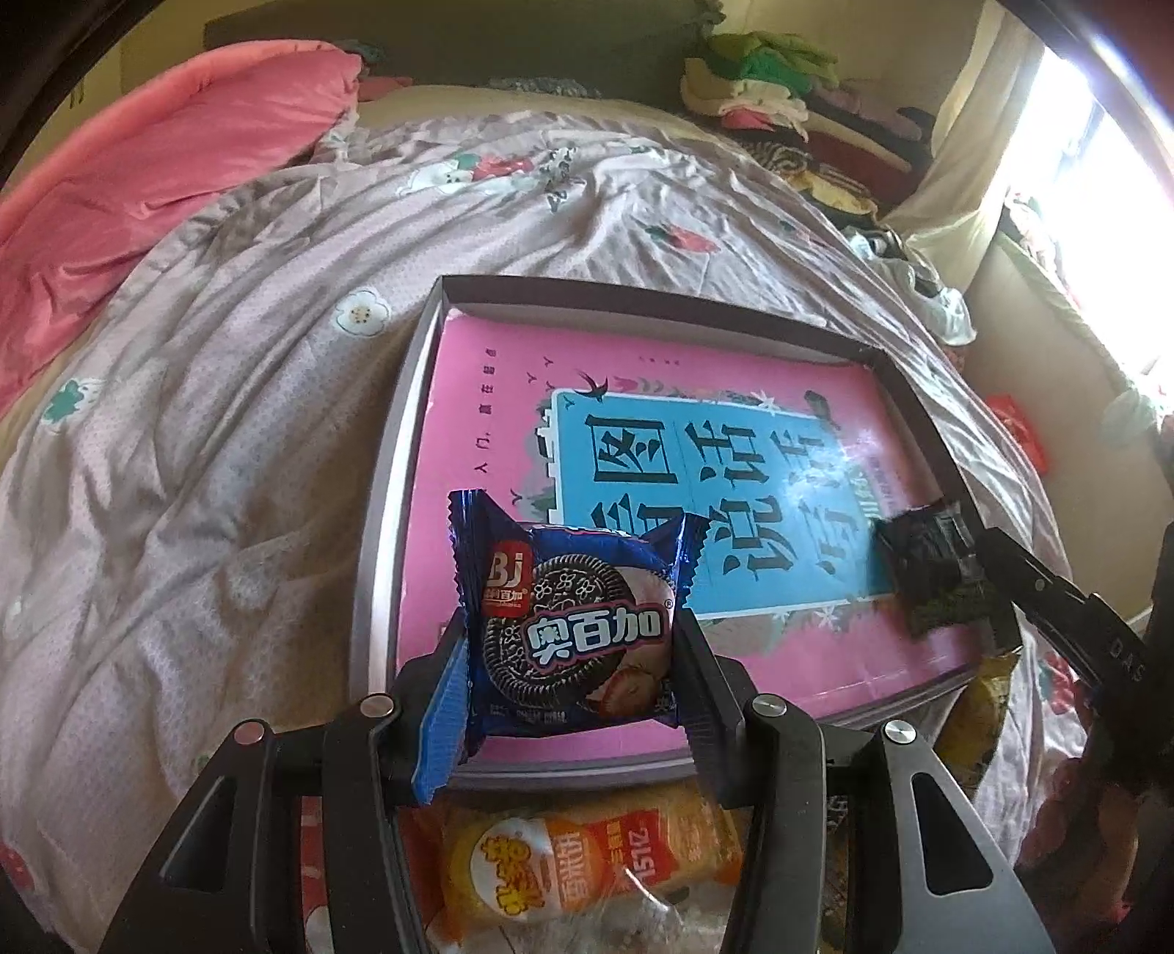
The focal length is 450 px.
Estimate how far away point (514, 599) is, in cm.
11.0
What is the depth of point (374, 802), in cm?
5.2
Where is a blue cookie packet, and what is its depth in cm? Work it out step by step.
Pixel: (569, 614)
Edges: (465, 622), (675, 607)
Apparent size = √((675 - 465)² + (622 - 607)²) = 211 px
Physical size ≈ 5.3 cm
Depth = focal length · physical size / apparent size = 450 · 5.3 / 211 = 11.3 cm
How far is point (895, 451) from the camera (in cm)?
24.0
